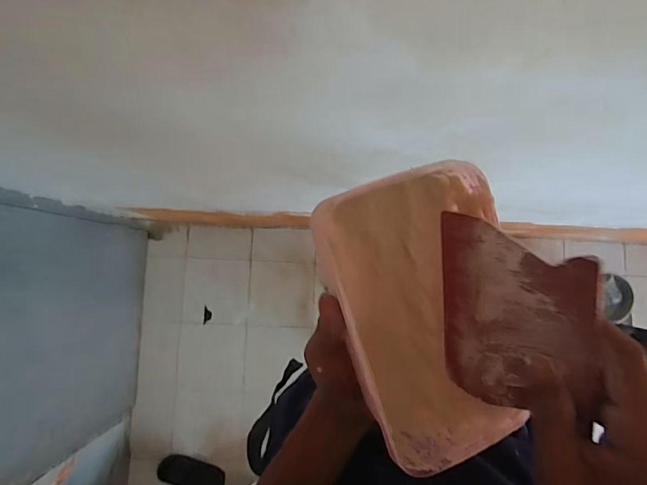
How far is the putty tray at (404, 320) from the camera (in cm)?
29.3
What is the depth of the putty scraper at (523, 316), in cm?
25.2
